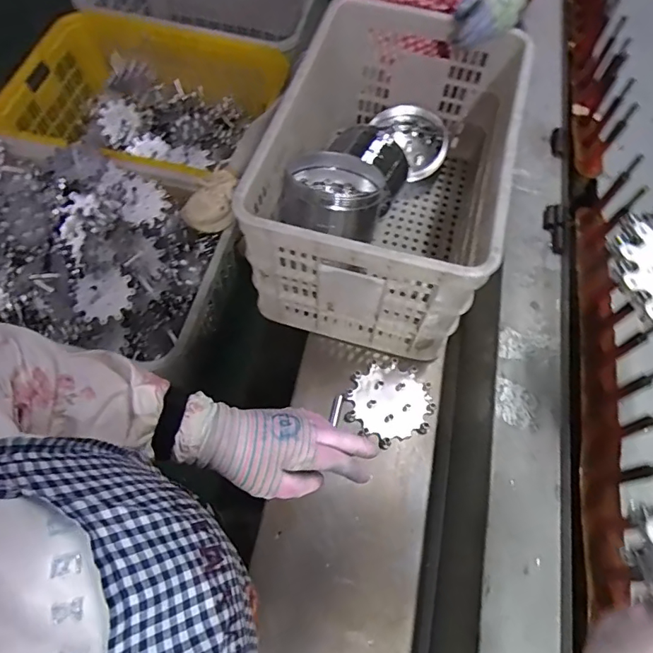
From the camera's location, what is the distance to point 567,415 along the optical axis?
24.35 inches

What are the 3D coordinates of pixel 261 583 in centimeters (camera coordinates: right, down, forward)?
(-9.4, 36.8, 68.7)

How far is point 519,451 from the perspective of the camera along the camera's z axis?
0.598 meters

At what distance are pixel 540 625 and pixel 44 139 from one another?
1.846 metres

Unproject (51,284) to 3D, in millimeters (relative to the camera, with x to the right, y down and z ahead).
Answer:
(-711, -109, 1240)

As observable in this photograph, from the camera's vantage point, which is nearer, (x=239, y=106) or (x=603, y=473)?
(x=603, y=473)

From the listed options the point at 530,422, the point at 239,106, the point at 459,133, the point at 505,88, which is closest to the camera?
the point at 530,422

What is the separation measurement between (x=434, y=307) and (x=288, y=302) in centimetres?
25.1

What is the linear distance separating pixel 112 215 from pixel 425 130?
0.801 m

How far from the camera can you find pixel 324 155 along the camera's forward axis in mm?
834

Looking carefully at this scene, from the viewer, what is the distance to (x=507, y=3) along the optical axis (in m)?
0.763

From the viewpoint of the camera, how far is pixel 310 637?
25.91 inches

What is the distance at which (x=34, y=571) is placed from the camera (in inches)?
8.76

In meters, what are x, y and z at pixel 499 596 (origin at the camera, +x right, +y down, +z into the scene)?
(0.193, 0.300, 0.534)

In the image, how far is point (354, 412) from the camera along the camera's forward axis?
0.789m

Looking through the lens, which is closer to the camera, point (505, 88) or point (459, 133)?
point (505, 88)

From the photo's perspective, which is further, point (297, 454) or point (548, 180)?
point (548, 180)

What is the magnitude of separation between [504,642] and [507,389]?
0.289 metres

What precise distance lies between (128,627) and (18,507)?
0.080 meters

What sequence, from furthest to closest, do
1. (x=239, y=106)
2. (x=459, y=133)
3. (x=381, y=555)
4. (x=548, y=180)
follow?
(x=239, y=106) → (x=459, y=133) → (x=548, y=180) → (x=381, y=555)

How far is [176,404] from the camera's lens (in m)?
0.457

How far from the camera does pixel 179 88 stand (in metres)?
1.880

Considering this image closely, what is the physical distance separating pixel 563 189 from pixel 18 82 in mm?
1879
